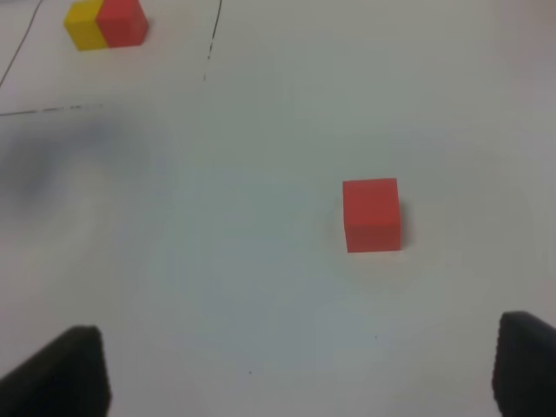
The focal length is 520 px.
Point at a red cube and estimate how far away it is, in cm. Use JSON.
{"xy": [373, 215], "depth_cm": 33.8}
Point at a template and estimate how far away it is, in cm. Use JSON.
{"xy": [107, 23], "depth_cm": 53.3}
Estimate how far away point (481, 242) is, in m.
0.36
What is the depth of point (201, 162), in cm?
43.8
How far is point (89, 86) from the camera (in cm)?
51.9
